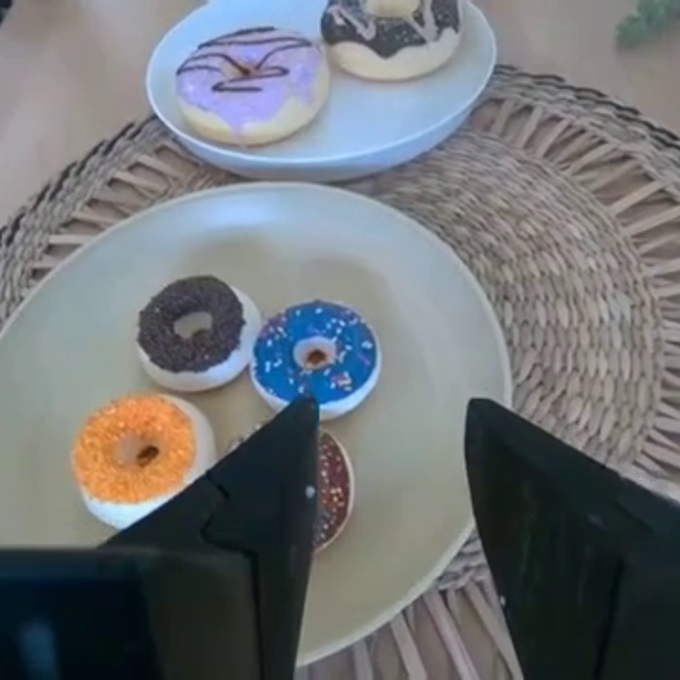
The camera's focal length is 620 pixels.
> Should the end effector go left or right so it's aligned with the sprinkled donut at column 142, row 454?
left
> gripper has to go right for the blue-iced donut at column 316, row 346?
No
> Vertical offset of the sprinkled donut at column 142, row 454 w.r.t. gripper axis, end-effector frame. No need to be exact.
0.06 m down.
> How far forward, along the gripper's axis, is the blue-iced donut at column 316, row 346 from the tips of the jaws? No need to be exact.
About 0.12 m, forward only.
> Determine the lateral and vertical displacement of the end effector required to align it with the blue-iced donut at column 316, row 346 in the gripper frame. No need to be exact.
The gripper should go 0.02 m left and 0.03 m down.
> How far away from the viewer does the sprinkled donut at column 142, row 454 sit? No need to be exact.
Close to 0.22 m.
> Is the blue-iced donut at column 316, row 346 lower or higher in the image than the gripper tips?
In the image, the blue-iced donut at column 316, row 346 appears higher than the gripper tips.
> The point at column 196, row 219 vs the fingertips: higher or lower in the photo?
The point at column 196, row 219 is higher in the photo.
